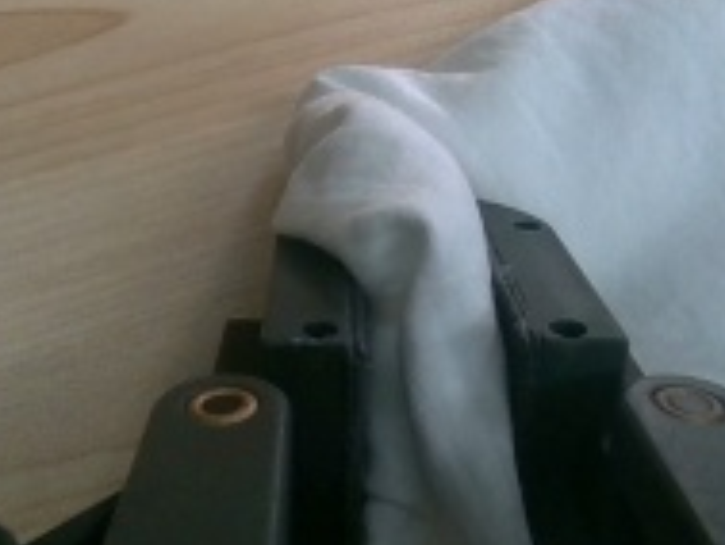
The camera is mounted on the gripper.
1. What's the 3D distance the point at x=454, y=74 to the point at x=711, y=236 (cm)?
4.3 centimetres
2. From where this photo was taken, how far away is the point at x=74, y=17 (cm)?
11.8 centimetres
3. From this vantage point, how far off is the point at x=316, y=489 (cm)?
8.0 centimetres
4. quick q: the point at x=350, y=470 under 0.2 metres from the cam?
Yes
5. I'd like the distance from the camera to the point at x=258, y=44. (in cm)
12.5 centimetres
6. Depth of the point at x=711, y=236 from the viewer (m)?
0.121 metres
